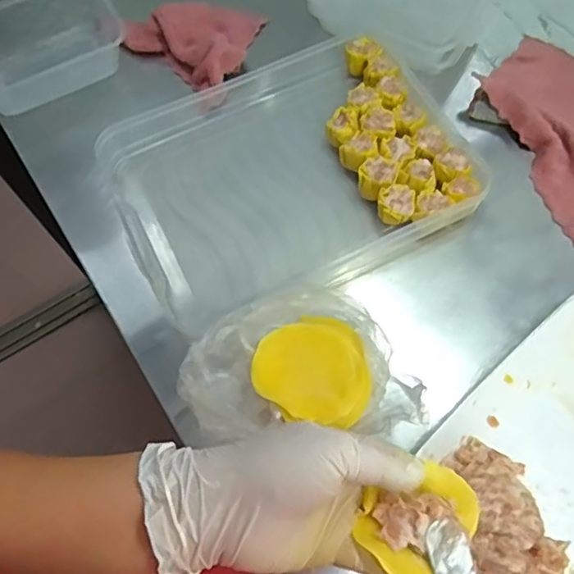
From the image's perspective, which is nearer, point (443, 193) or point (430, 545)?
point (430, 545)

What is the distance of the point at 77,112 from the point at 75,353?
877mm

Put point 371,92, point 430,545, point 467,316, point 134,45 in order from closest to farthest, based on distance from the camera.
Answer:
point 430,545 → point 467,316 → point 371,92 → point 134,45

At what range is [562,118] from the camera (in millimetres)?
589

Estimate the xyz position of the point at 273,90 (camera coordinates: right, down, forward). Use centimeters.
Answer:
(-1.4, -20.4, 59.8)

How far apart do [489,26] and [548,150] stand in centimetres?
18.7

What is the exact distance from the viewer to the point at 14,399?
1.345 m

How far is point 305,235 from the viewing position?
535 mm

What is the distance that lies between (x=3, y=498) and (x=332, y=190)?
1.262 feet

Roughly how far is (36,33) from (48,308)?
0.909 meters

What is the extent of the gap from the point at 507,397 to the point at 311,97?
349mm

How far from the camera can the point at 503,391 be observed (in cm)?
45.9

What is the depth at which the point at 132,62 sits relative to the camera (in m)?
0.635

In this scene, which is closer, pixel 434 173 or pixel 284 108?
pixel 434 173

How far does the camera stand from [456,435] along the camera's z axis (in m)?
0.445

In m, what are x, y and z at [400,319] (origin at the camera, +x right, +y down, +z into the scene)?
(0.099, 0.028, 0.503)

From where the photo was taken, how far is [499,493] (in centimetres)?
39.2

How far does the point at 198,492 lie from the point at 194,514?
11 millimetres

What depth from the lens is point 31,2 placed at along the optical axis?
0.610m

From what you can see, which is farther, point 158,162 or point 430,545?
point 158,162

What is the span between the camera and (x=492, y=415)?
45.5 centimetres

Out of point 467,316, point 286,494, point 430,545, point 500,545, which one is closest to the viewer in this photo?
point 286,494

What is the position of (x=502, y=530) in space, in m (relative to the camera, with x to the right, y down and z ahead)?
(0.142, 0.161, 0.380)
